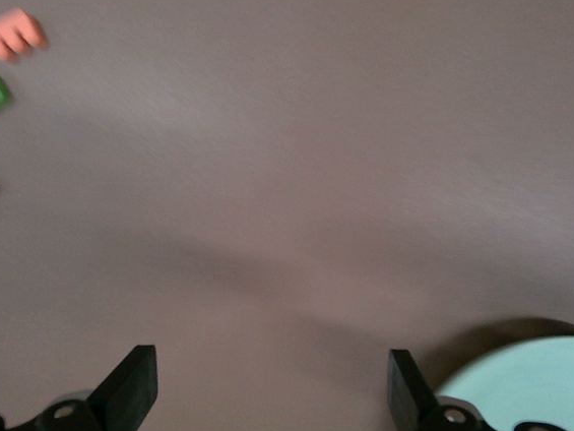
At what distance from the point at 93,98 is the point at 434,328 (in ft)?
0.902

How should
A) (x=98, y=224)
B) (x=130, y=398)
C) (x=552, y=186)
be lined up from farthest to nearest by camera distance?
1. (x=98, y=224)
2. (x=552, y=186)
3. (x=130, y=398)

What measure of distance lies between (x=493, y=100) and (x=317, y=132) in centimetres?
11.3

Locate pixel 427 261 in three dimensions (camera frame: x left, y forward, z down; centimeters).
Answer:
(-9.2, 25.5, 3.0)

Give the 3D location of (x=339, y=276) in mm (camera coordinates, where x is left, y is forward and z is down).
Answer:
(-35, 261, 41)

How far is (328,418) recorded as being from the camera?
0.883ft

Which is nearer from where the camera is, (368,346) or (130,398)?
(130,398)

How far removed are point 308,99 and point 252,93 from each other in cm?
3.7

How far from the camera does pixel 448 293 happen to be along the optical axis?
25.6 centimetres

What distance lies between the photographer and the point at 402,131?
0.251m

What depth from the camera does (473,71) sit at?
245 millimetres

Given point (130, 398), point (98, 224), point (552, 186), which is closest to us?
point (130, 398)

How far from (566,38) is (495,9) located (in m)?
0.047

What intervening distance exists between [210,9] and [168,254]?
16.3 cm

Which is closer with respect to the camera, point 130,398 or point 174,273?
point 130,398

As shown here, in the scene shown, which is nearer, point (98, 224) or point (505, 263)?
point (505, 263)

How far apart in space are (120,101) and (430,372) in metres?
0.276

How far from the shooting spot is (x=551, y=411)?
0.823 feet

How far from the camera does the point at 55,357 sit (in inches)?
11.10

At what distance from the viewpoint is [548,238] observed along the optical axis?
0.814 feet

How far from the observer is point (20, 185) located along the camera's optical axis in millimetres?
275

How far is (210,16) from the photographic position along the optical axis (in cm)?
25.6

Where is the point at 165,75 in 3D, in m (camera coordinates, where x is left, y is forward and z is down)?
(0.080, 0.261, -0.092)
